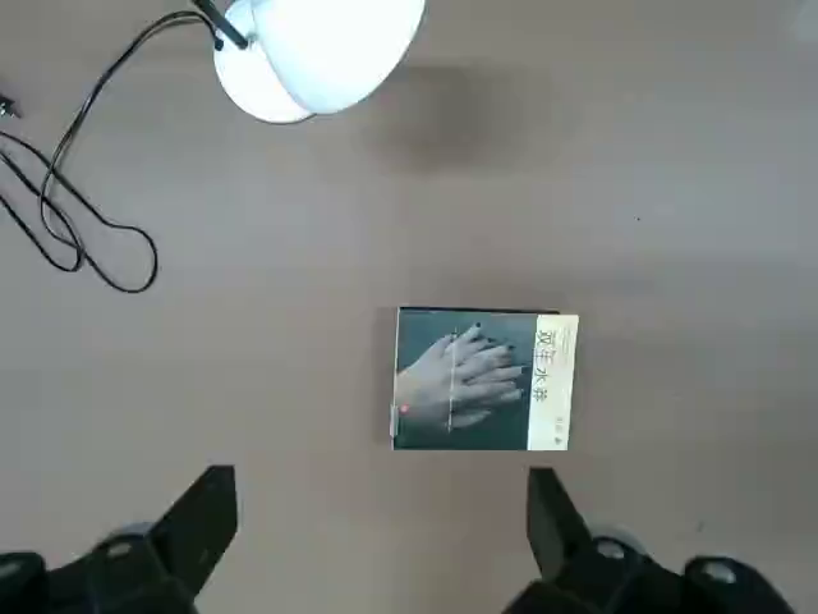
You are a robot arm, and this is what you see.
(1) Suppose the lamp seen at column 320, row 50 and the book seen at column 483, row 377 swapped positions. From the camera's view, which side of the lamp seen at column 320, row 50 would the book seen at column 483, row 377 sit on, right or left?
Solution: Left
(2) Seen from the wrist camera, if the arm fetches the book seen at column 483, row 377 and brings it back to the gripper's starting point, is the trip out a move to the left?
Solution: No
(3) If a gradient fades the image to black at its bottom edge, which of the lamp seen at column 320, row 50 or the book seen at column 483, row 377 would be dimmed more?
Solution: The book
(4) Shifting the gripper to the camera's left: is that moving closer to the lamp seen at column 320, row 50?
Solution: Yes
